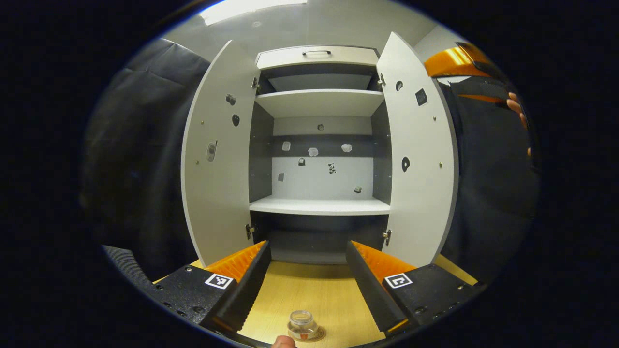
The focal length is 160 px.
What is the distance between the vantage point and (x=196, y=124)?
23.5 centimetres

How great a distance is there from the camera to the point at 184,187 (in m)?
0.219

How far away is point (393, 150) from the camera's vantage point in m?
0.412

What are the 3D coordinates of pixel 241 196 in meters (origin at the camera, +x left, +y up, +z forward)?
(0.205, -0.069, 0.431)

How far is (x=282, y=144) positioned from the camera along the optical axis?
71.1 cm

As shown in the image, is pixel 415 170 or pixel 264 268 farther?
pixel 415 170

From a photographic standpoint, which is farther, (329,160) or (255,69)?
(329,160)

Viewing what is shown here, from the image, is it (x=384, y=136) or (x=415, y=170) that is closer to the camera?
(x=415, y=170)

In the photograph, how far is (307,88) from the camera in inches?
26.10

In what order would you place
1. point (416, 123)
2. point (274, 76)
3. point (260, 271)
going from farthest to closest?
1. point (274, 76)
2. point (416, 123)
3. point (260, 271)

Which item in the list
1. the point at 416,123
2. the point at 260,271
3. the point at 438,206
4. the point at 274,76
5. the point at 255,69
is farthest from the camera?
the point at 274,76

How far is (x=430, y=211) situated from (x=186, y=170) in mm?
473

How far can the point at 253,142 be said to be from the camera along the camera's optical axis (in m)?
0.522

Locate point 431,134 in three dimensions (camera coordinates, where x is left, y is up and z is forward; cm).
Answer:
(-23.5, 9.4, 21.9)

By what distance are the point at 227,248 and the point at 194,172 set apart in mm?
246

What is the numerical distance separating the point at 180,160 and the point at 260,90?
21.82 inches

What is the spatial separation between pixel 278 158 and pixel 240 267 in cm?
66.1

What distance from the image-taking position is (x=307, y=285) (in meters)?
0.441

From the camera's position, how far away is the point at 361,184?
69.1 centimetres

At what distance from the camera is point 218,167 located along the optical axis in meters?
0.324

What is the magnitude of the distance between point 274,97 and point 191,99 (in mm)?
599

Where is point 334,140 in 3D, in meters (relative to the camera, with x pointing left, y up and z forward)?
(-0.118, 0.193, 0.692)

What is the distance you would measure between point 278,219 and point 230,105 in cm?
57.8
